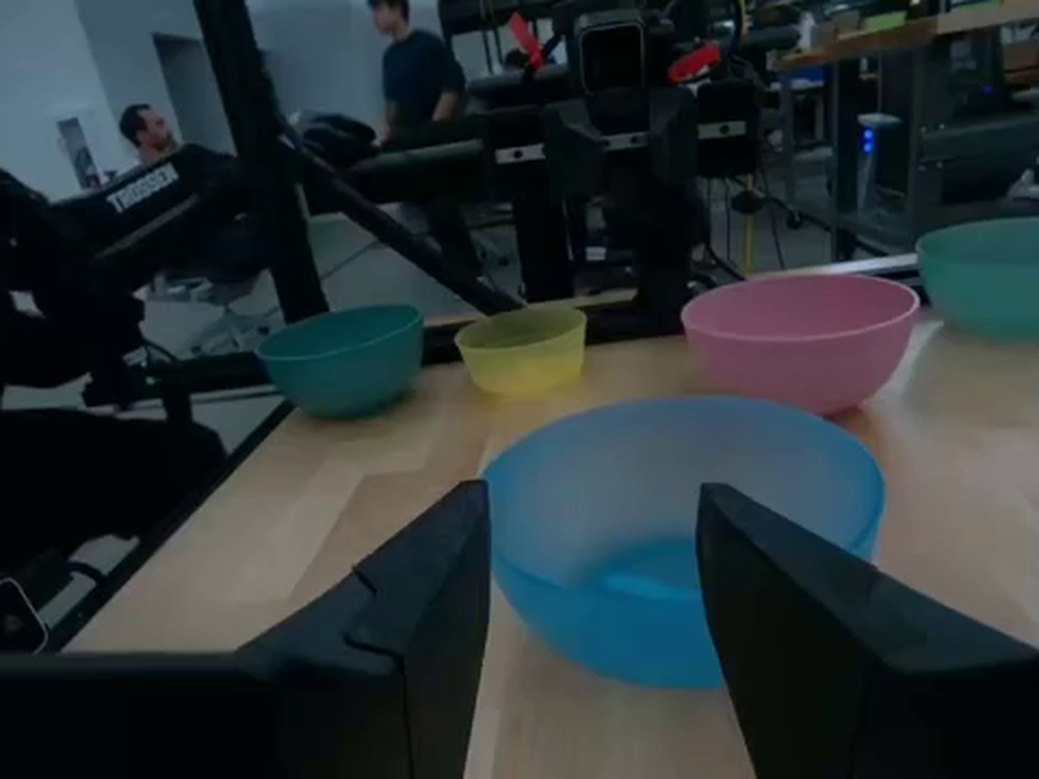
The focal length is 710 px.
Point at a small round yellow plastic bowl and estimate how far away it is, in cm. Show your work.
Location: (542, 360)
Edge pixels: (466, 364), (584, 340)
Apparent size = √((584 − 466)² + (364 − 340)²) = 120 px
True size ≈ 10.3 cm
Depth = focal length × true size / apparent size = 710 × 10.3 / 120 = 60.9 cm
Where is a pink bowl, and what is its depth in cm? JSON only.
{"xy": [793, 317], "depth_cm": 52.5}
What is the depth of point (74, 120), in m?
3.81
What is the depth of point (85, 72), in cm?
380.5
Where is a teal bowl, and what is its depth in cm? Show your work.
Location: (340, 360)
Edge pixels: (271, 377), (420, 352)
Apparent size = √((420 − 271)² + (377 − 352)²) = 151 px
True size ≈ 12.8 cm
Depth = focal length × true size / apparent size = 710 × 12.8 / 151 = 60.2 cm
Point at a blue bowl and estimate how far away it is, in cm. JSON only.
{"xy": [594, 483], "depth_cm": 36.6}
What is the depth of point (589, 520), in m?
0.36
